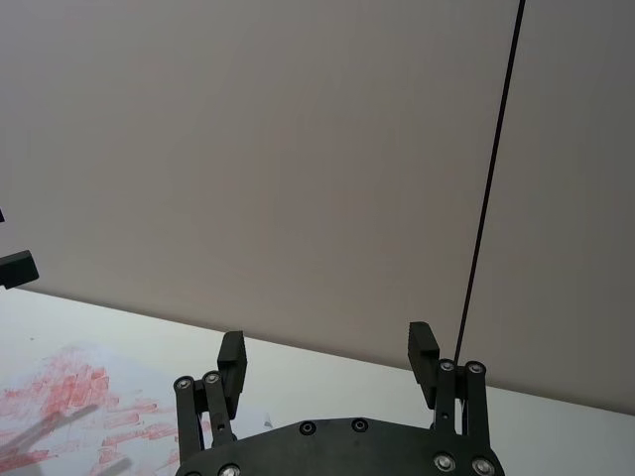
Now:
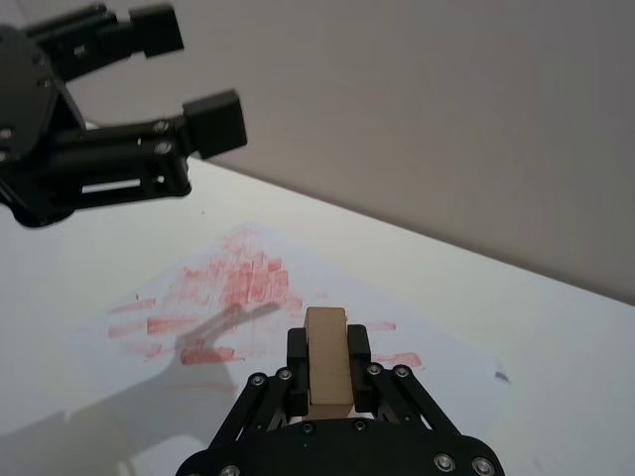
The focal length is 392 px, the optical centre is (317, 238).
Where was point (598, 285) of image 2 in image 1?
[342, 353]
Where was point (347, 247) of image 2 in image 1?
[163, 351]
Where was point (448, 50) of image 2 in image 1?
[221, 206]
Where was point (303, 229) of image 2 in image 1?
[127, 341]
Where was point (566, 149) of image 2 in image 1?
[298, 264]
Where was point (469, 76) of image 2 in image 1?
[236, 222]
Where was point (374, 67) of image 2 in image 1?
[177, 216]
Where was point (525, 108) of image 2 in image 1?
[271, 241]
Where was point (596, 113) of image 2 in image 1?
[306, 243]
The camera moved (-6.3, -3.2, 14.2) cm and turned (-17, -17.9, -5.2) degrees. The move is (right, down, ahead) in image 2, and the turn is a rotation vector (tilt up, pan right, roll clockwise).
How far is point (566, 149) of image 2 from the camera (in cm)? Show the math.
Same point in image 1: (298, 264)
Lens distortion: small
Corrected for the turn = (298, 264) rotated by (17, 17.9, 5.2) degrees = (428, 148)
Disparity in x = 428 − 566 = -138 px
Pixels from centre = 428 − 317 = 111 px
Depth = (focal length × move right − pixels from centre × move ahead) ÷ disparity = (392 × (-6.3) − 111 × 14.2) ÷ (-138) = (-2469.6 − 1576.2) ÷ (-138) = -4045.8 ÷ (-138) = 29.3 cm
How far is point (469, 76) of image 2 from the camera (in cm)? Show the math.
Same point in image 1: (236, 222)
Lens distortion: small
Corrected for the turn = (236, 222) rotated by (17, 17.9, 5.2) degrees = (367, 99)
Disparity in x = 367 − 469 = -102 px
Pixels from centre = 367 − 317 = 50 px
Depth = (focal length × move right − pixels from centre × move ahead) ÷ disparity = (392 × (-6.3) − 50 × 14.2) ÷ (-102) = (-2469.6 − 710) ÷ (-102) = -3179.6 ÷ (-102) = 31.2 cm
